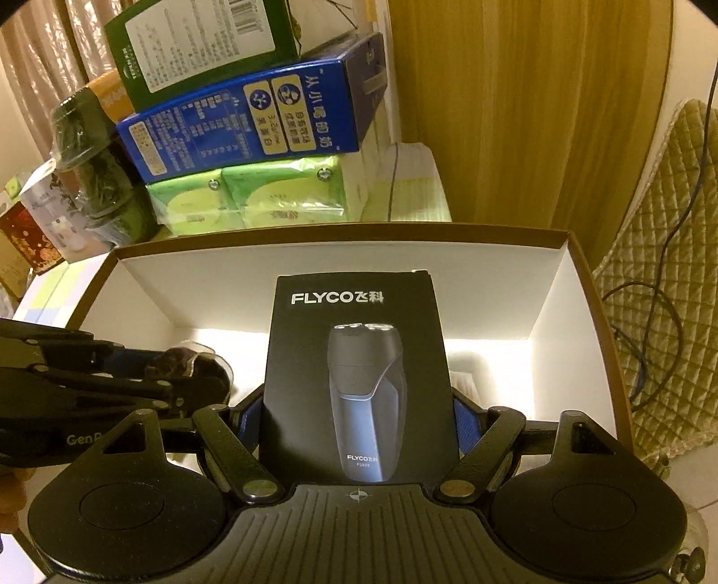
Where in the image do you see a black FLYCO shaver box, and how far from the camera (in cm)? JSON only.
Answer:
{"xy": [356, 373], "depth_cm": 11.9}

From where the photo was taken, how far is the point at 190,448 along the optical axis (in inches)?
3.06

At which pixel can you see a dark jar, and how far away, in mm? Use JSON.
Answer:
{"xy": [98, 179], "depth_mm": 319}

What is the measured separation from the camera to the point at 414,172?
0.41 meters

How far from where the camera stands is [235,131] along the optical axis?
0.27 m

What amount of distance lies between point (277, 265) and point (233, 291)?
0.05 m

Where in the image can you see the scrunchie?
[188,368]

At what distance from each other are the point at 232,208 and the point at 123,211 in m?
0.18

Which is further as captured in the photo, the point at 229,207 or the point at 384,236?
the point at 229,207

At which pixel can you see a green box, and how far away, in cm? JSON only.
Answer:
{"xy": [197, 49], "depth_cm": 20.5}

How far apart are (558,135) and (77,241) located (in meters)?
0.82

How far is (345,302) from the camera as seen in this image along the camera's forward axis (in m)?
0.14

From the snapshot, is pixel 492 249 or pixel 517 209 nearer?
pixel 492 249

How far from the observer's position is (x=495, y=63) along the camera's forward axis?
0.35 m

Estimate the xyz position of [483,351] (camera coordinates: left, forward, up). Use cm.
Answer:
(-9.9, 24.9, -3.1)

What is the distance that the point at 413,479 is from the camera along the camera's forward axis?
0.10 meters

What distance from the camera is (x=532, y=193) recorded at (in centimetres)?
53.0

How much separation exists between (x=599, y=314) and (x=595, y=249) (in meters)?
0.67

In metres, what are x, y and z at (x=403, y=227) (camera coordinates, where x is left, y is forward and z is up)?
(-0.025, 0.181, 0.047)

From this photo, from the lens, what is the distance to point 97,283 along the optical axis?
211 millimetres

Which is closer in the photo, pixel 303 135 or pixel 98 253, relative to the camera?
pixel 303 135
